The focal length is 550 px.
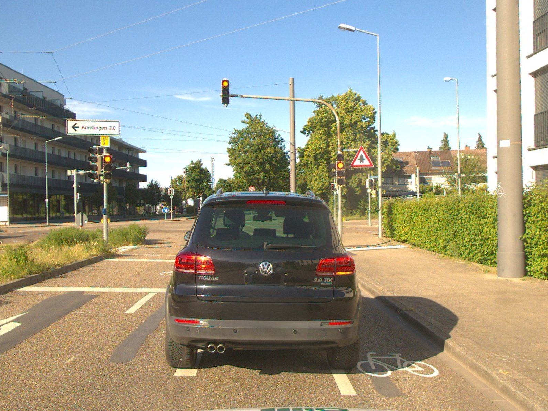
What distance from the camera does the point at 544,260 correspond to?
10617 millimetres

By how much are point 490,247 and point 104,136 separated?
517 inches

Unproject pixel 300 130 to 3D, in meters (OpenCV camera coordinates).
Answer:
(2.59, -6.90, 53.04)

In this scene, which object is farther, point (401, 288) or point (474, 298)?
point (401, 288)

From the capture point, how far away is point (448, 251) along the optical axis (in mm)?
14973

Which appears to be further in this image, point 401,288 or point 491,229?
point 491,229

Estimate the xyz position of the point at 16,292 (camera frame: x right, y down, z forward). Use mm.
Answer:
(-4483, 1445, 9666)

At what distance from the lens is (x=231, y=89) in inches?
761

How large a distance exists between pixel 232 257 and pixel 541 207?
796cm

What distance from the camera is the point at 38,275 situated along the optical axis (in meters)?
11.1

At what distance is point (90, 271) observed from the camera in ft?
41.9

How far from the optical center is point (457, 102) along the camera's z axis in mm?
31578

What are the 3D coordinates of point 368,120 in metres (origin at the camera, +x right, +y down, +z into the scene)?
(8.62, -7.41, 50.47)

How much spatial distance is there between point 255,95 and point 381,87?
670cm

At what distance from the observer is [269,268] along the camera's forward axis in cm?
457

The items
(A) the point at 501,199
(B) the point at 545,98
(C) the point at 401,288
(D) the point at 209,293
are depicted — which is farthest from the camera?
(B) the point at 545,98

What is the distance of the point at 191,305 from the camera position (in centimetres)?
475

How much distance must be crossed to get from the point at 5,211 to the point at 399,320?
57.7 metres

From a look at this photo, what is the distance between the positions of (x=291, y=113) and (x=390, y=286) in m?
42.7

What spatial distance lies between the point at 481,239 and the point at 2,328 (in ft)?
34.3

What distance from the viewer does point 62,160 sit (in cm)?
7065

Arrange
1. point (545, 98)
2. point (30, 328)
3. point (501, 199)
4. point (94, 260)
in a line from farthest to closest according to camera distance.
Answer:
point (545, 98) → point (94, 260) → point (501, 199) → point (30, 328)

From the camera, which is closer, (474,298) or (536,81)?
(474,298)
